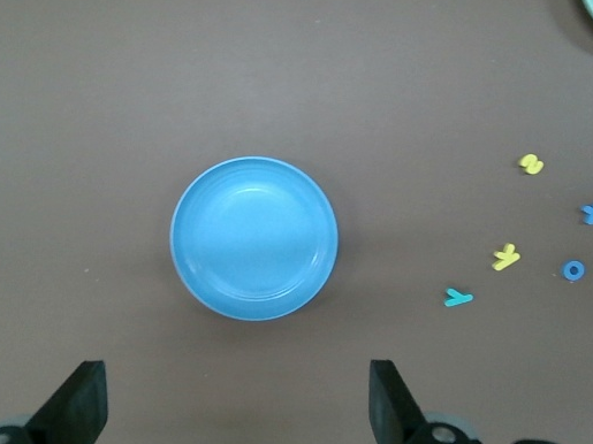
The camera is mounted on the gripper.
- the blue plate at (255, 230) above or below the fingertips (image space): above
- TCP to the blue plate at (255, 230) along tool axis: 38.1 cm
